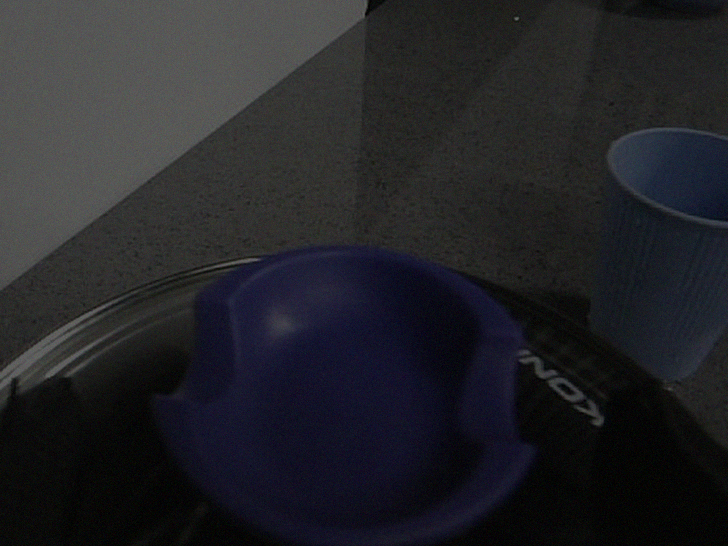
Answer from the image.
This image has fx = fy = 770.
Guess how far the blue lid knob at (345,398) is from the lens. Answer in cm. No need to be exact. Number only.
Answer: 14
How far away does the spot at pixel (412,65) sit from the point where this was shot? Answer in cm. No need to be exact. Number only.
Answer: 67
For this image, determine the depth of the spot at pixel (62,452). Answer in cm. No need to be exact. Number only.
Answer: 9
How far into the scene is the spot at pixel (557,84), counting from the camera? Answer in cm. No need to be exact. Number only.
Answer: 65
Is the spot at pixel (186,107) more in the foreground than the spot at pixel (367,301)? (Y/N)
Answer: N
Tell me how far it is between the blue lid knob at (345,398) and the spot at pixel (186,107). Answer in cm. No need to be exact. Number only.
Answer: 42
